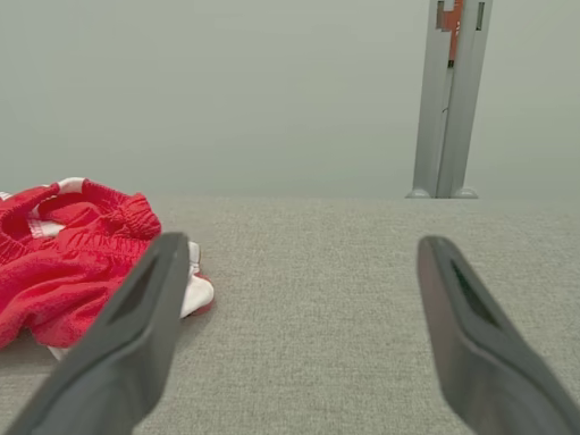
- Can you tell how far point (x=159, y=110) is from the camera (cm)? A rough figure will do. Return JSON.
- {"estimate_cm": 76}
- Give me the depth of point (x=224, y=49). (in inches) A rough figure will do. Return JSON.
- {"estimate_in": 29}
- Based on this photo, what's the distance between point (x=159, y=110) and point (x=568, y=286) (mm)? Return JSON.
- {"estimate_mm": 577}
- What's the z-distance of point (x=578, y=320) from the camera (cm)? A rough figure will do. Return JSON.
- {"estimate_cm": 32}
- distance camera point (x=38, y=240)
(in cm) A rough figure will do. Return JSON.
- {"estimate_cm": 36}
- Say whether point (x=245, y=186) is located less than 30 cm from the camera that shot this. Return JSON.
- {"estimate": false}
